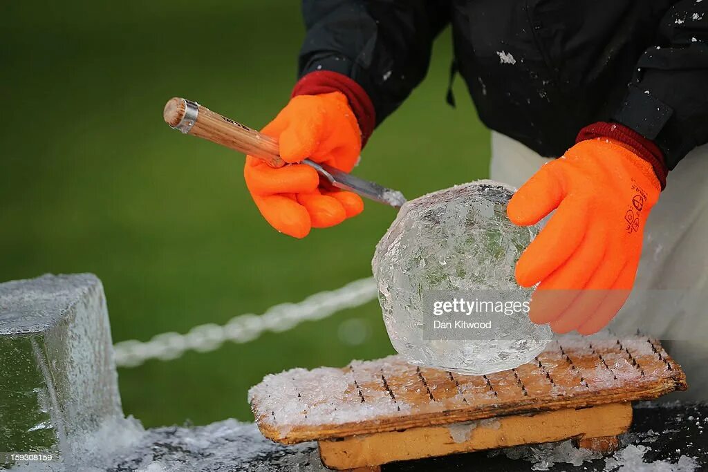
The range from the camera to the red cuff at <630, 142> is 1.26 m.
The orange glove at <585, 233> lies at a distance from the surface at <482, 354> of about 0.16 m.
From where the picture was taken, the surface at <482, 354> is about 1.26 m away.
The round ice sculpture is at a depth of 1.25 m.
